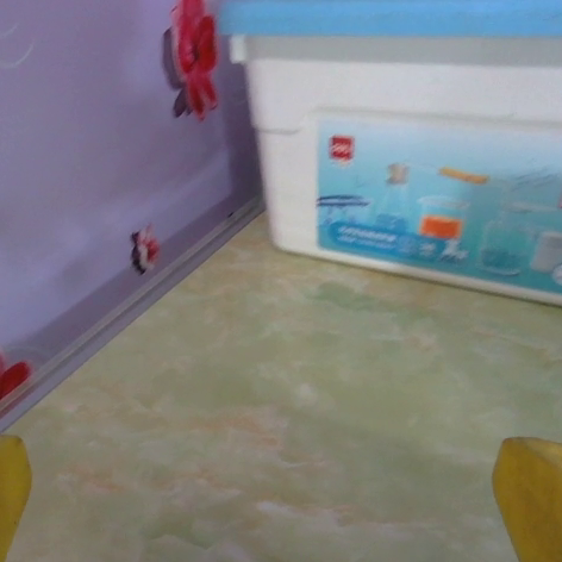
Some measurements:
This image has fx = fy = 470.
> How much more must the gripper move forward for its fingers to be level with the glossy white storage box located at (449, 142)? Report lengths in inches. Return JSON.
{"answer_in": 8.5}
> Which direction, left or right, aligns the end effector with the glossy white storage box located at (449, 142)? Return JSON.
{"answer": "right"}
